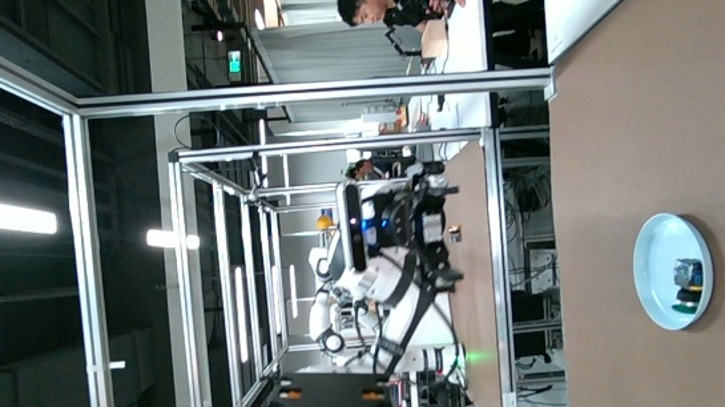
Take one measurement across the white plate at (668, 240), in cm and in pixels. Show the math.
Physical span ~ 17.8 cm
Edge pixels: (673, 214), (673, 329)
Span in the image = 329 - 214 = 115 px
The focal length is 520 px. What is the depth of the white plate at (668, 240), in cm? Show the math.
Depth = focal length * physical span / span in the image = 520 * 17.8 / 115 = 80.5 cm
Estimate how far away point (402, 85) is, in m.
1.255
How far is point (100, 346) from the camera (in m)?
1.260
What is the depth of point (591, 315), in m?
1.120
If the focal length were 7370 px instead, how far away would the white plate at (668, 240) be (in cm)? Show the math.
Depth = focal length * physical span / span in the image = 7370 * 17.8 / 115 = 1140.7 cm
